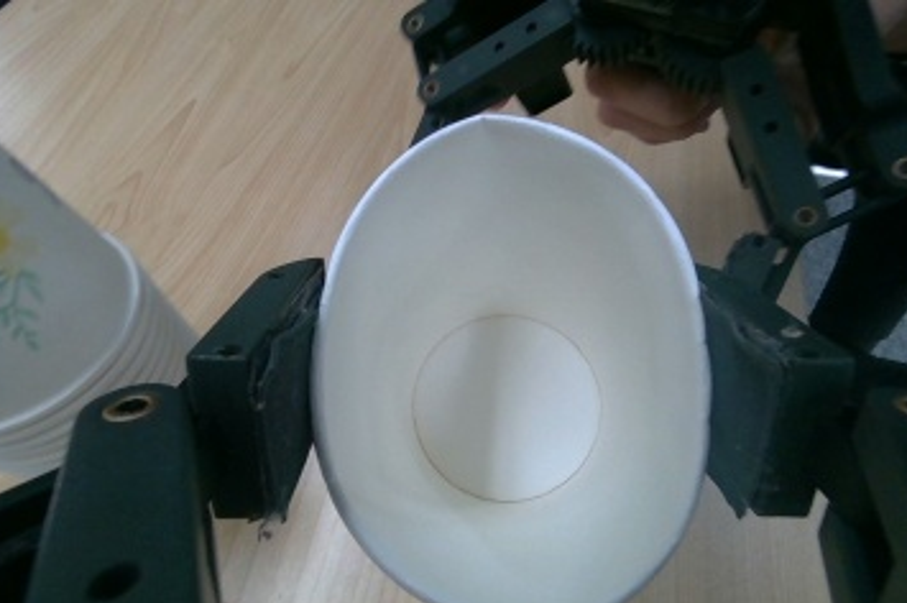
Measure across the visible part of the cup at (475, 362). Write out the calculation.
Real span ≈ 6.1 cm
Endpoints: (315, 362), (706, 362)
Span in pixels = 706 - 315 = 391 px
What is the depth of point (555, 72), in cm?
17.1
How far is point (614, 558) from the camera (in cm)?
8.4
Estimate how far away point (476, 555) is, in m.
0.093
